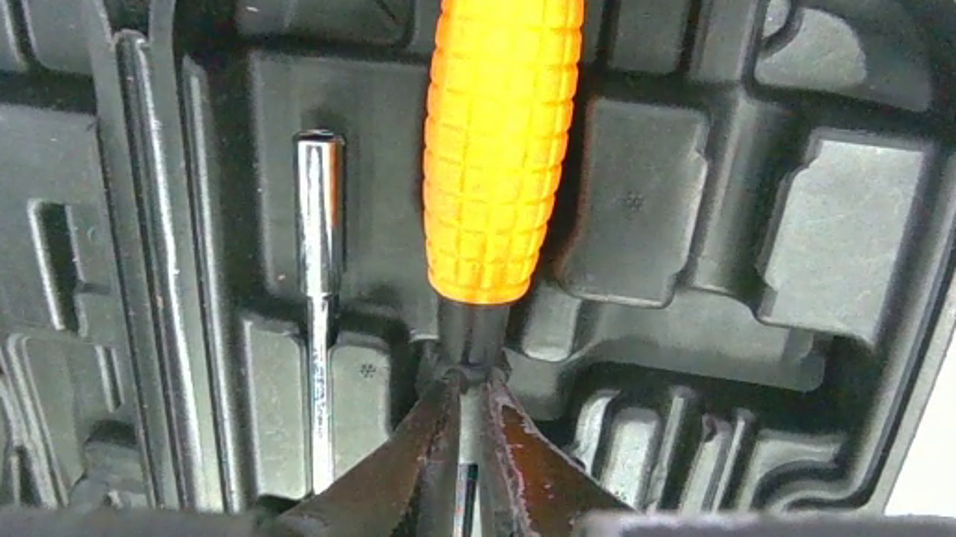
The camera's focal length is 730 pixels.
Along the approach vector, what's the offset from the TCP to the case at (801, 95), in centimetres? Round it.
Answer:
3 centimetres
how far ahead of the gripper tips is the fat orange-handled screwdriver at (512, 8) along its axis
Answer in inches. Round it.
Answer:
1 inch
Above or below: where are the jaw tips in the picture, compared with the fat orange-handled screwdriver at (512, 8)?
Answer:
below
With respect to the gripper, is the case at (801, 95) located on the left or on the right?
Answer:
right
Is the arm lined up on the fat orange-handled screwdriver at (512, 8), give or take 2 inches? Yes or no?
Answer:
no
